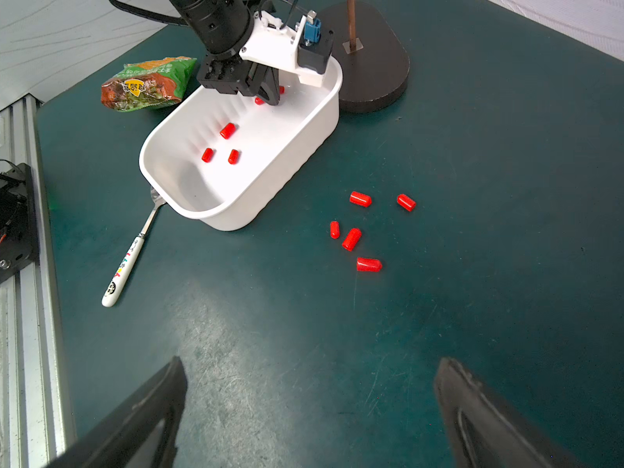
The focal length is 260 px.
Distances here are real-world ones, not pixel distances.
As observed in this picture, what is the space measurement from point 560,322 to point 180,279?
1.264 ft

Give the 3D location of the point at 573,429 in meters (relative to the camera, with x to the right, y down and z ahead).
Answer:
(0.201, 0.141, 0.210)

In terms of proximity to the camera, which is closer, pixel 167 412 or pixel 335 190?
pixel 167 412

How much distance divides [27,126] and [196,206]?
0.460 metres

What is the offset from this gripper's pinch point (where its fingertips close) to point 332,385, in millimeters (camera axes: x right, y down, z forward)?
(21, 82, 150)

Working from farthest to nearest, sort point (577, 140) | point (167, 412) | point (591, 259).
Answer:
point (577, 140), point (591, 259), point (167, 412)

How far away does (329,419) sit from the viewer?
0.774 feet

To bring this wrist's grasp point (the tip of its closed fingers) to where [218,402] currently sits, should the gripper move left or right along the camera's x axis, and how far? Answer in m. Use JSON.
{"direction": "left", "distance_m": 0.088}

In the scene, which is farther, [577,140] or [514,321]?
[577,140]

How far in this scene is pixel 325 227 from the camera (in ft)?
1.019

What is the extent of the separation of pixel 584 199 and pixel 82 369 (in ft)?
1.854

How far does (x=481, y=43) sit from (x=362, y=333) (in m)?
0.423

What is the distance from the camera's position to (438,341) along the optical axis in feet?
0.810

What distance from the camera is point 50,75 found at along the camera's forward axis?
531 mm

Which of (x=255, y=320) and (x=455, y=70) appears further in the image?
(x=455, y=70)

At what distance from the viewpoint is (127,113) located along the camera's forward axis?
459 millimetres

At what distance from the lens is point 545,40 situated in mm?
369

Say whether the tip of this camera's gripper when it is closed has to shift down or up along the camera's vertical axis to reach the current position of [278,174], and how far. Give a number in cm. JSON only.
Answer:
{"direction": "up", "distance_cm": 11.4}

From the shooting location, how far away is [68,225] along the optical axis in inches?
14.86

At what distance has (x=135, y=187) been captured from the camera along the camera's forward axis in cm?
38.5

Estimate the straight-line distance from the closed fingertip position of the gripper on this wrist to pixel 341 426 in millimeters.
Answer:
176

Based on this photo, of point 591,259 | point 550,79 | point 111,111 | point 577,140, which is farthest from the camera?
point 111,111

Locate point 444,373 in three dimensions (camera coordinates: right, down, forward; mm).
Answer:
(46, 45, 94)

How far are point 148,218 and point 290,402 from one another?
0.283 metres

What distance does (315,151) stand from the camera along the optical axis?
35.7 centimetres

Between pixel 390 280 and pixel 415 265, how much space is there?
1.18 inches

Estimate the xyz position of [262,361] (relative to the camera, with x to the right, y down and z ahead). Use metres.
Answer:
(-0.049, 0.118, 0.263)
